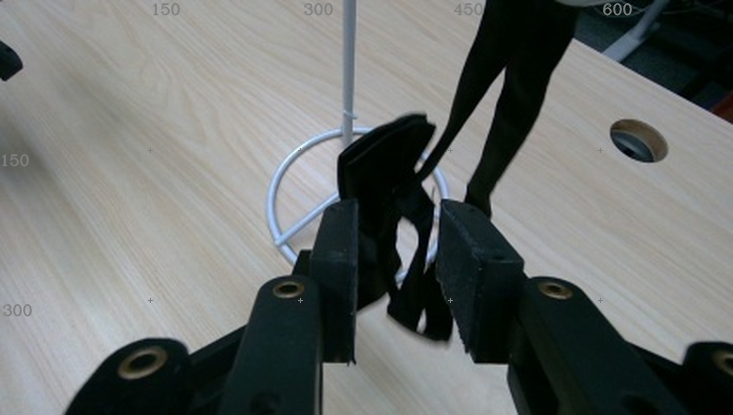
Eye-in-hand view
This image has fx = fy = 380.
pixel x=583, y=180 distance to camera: 11.9 in
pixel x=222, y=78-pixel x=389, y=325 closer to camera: Pixel x=389, y=325
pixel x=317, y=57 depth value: 14.2 in
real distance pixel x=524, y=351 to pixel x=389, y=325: 6.9 in
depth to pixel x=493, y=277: 2.9 in
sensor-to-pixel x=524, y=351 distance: 2.8 in
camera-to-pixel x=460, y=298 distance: 3.4 in
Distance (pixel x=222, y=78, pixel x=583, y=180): 12.8 in
